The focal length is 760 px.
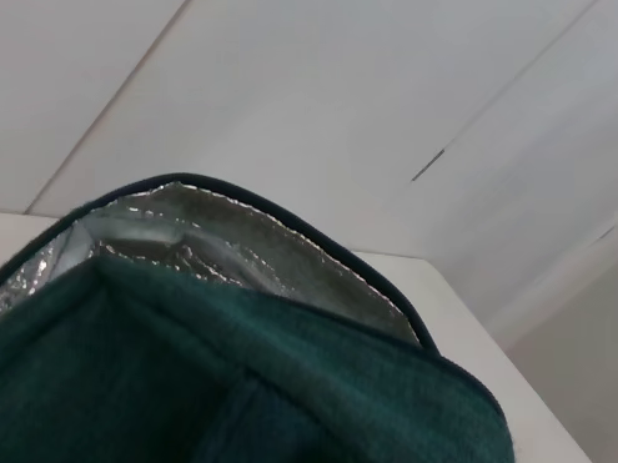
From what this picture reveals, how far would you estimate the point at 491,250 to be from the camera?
1027 millimetres

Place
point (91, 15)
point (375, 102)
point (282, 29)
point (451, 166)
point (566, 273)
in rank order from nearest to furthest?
point (91, 15), point (282, 29), point (375, 102), point (451, 166), point (566, 273)

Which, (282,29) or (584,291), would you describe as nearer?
(282,29)

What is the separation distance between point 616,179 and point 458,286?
0.26m

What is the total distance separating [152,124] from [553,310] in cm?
131.2

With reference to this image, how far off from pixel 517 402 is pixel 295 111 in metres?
0.47

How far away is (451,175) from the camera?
0.76 metres

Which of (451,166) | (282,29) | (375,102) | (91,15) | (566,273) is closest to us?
(91,15)

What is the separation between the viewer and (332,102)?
548 millimetres

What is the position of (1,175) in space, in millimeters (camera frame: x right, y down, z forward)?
(-175, -32, 431)

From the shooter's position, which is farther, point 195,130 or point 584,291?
point 584,291

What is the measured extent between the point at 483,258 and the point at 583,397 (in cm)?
76.3

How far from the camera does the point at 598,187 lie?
1.07 m

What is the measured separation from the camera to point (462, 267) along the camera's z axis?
102.4 centimetres

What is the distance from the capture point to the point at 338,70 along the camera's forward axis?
20.45 inches

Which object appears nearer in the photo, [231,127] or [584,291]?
[231,127]

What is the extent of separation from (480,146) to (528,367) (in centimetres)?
107.4

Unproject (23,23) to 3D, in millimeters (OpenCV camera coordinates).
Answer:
(-135, -99, 357)

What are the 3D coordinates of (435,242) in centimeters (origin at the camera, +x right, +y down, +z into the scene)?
(14.7, 1.3, 89.3)

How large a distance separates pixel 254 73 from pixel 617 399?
4.598 ft

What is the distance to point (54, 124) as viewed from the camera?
1.379ft

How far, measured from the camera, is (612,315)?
1614 millimetres

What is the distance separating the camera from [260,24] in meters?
0.44
